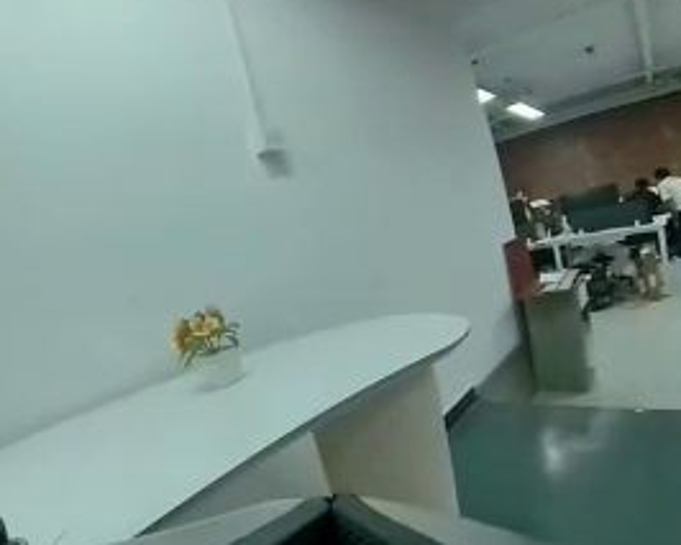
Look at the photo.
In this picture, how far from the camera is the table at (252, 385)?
About 64.6 centimeters.
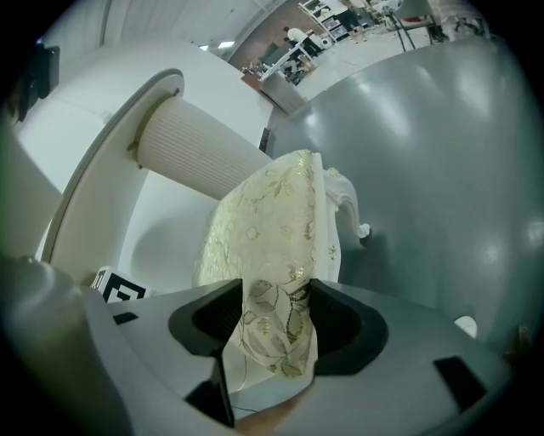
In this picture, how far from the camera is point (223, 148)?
About 37.3 centimeters.
